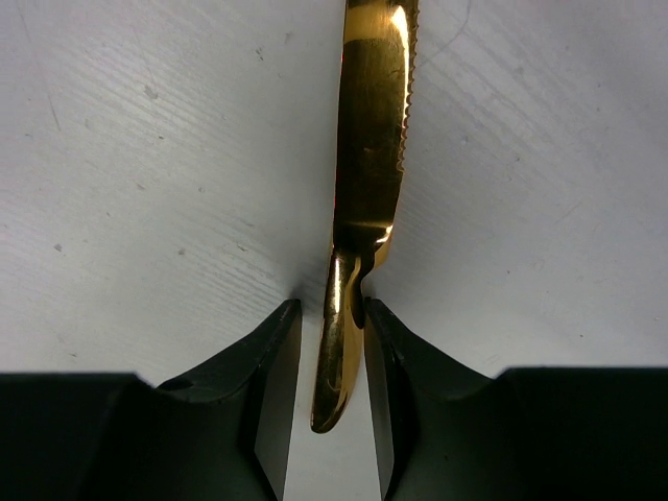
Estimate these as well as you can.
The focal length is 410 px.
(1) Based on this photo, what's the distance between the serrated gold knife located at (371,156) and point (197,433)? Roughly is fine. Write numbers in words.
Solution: eight centimetres
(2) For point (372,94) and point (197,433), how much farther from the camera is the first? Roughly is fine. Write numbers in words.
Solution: five centimetres
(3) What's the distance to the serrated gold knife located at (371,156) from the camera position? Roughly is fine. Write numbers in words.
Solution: eleven centimetres
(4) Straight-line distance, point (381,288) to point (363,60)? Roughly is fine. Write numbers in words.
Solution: eight centimetres
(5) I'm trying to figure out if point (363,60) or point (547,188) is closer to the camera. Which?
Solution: point (363,60)
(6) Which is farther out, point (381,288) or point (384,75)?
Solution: point (381,288)
